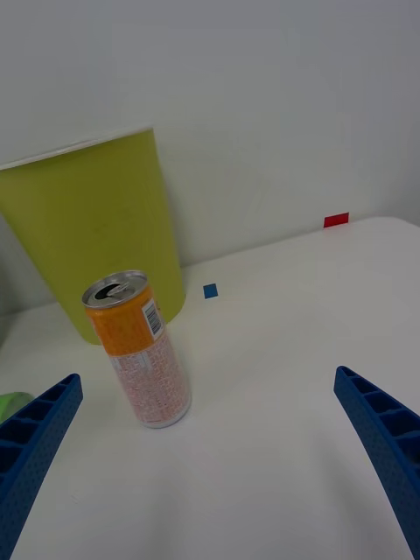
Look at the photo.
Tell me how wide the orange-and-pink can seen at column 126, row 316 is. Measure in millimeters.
Around 47 mm, I'd say.
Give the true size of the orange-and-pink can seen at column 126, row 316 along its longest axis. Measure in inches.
close to 5.5 in
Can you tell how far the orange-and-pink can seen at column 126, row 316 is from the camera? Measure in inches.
I'd estimate 9.6 in.
